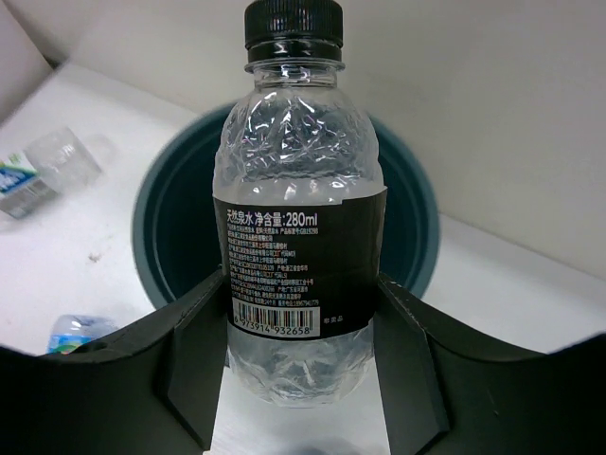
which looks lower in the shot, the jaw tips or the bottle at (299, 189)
In the shot, the jaw tips appear lower than the bottle at (299, 189).

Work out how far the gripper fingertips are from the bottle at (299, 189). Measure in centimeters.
Around 5.1 centimeters, I'd say.

